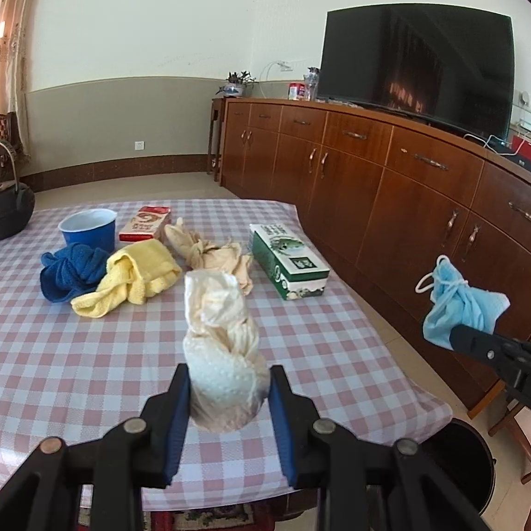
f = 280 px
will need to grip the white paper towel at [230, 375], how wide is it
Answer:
~2.9 cm
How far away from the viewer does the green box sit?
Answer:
~30.2 cm
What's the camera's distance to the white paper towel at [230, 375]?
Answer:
~10.2 cm
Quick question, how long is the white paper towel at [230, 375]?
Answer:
~6.6 cm
